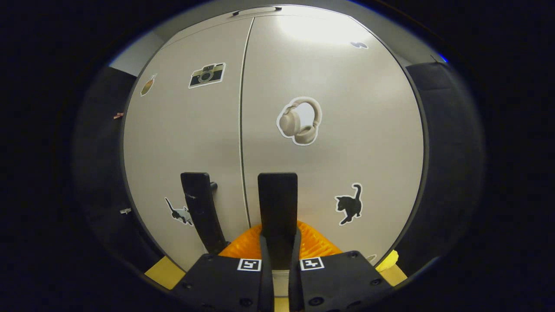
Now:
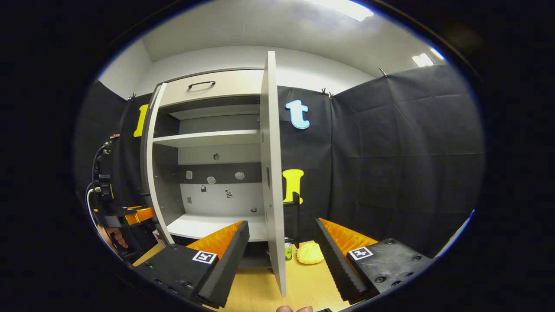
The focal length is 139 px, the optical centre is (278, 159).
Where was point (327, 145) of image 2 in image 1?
hidden
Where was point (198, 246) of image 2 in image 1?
on the gripper
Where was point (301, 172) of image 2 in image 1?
hidden
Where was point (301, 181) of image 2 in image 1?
hidden
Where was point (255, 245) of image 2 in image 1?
hidden
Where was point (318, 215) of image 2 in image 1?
hidden
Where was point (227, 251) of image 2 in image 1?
on the gripper
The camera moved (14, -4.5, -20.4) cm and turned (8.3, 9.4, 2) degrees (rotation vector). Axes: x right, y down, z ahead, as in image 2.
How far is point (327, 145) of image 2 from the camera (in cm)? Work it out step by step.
Same point in image 1: hidden, so can't triangulate
Estimated depth ≈ 107.8 cm
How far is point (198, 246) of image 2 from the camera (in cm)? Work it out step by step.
Same point in image 1: it moves with the camera, so can't triangulate
Estimated depth ≈ 7.9 cm
